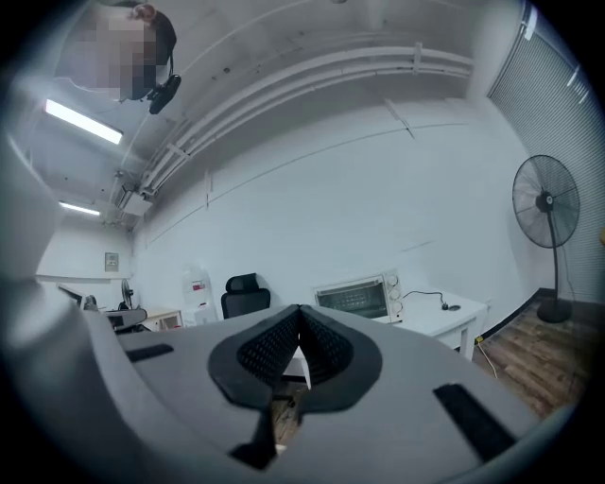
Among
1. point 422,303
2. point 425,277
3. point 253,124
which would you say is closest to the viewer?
point 422,303

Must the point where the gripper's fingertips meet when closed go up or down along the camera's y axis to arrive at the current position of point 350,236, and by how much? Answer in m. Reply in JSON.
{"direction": "up", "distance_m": 0.050}

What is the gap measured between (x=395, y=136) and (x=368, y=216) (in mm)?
867

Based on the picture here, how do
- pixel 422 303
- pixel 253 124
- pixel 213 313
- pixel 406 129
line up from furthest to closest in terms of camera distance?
pixel 253 124 > pixel 213 313 > pixel 406 129 > pixel 422 303

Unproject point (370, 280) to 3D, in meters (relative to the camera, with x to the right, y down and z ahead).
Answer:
(0.301, 0.194, 0.578)

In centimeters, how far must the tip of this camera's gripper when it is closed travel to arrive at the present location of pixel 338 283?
56.9

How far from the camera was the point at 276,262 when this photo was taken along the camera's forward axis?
122.0cm

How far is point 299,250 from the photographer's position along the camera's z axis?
1170mm

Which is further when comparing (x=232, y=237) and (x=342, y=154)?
(x=232, y=237)

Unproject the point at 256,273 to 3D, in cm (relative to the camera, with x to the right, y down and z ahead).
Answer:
(-42.4, 34.8, 126.7)

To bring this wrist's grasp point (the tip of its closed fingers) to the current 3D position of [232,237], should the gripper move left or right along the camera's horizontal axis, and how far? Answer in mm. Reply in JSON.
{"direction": "left", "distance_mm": 734}

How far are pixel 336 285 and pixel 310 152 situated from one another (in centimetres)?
122.3

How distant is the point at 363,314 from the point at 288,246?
792mm

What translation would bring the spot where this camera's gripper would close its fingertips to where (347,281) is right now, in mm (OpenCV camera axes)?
(212, 150, 504)

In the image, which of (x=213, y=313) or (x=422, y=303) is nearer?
(x=422, y=303)

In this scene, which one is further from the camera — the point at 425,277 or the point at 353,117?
the point at 353,117

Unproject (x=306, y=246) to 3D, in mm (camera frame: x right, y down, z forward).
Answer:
(38, 80, 1155)

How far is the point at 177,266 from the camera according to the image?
5.653 feet

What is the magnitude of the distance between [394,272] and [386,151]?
1.090 meters

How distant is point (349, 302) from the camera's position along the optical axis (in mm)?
605

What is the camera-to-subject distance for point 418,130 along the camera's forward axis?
953mm

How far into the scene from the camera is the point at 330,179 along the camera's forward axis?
45.94 inches

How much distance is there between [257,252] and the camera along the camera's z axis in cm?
129.0

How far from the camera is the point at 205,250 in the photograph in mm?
1530

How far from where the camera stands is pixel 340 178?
3.739 feet

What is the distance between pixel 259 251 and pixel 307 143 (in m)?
1.182

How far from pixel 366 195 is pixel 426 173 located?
591 mm
